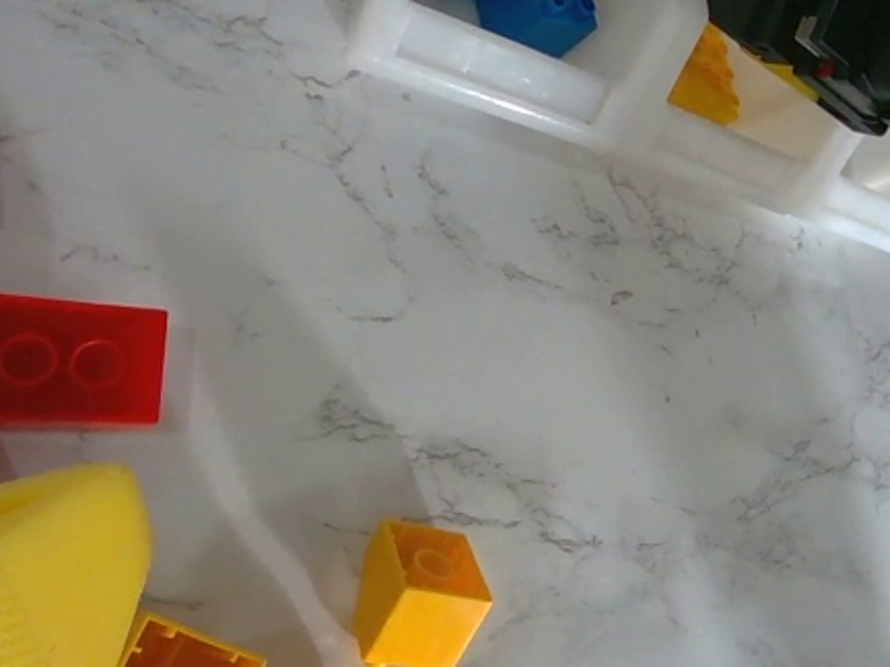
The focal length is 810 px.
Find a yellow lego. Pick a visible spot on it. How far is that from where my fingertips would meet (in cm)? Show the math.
Where the fingertips would meet: at (551, 511), depth ≈ 9.5 cm
Yellow lego: at (425, 598), depth ≈ 23.6 cm
Ahead = object depth - fingertip depth = 23.6 - 9.5 = 14.1 cm
Right of the fingertips ≈ -3.6 cm
Down from the fingertips ≈ 7.0 cm
Distance = sqrt(ahead^2 + right^2 + down^2) = sqrt(14.1^2 + (-3.6)^2 + 7.0^2) = 16.1 cm
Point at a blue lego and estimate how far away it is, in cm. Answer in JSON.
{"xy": [538, 5], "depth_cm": 32.8}
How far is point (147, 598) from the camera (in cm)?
22.0
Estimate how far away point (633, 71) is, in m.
0.33
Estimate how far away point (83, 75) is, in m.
0.25
